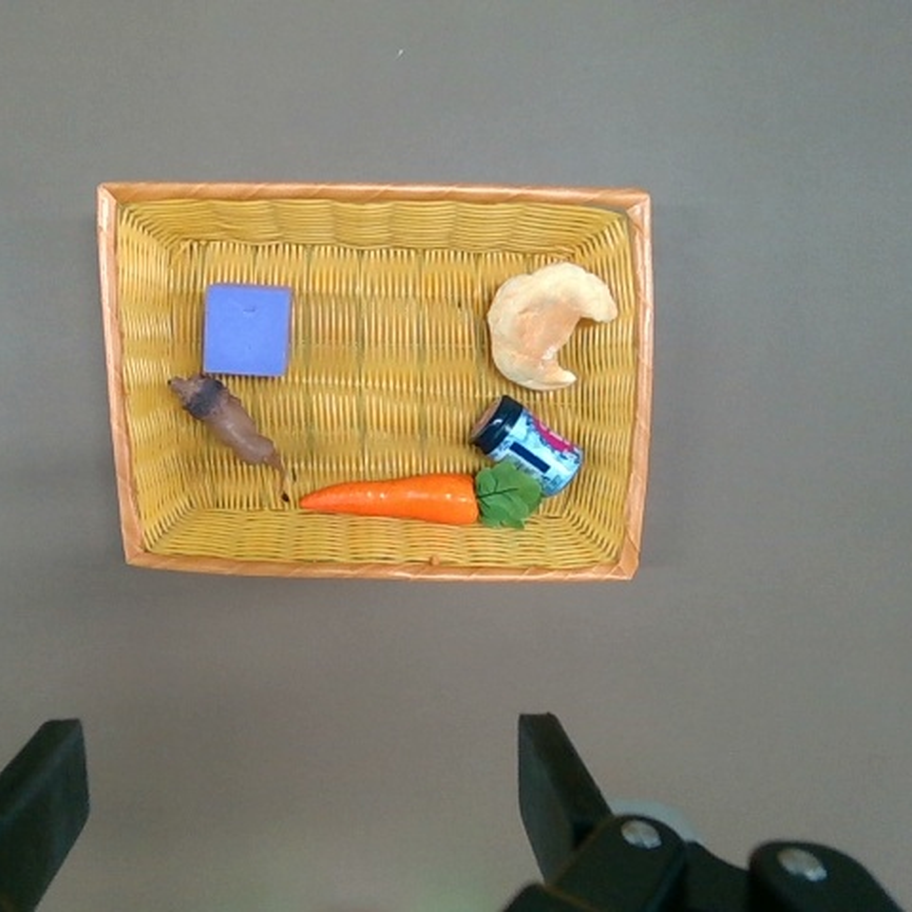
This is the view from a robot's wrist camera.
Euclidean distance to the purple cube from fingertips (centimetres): 40.6
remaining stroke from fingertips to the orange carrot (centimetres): 41.6
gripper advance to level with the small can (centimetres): 39.7
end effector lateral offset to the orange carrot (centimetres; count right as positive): +7.9
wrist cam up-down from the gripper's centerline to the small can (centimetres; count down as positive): -3.4
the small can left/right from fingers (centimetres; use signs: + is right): +13.1
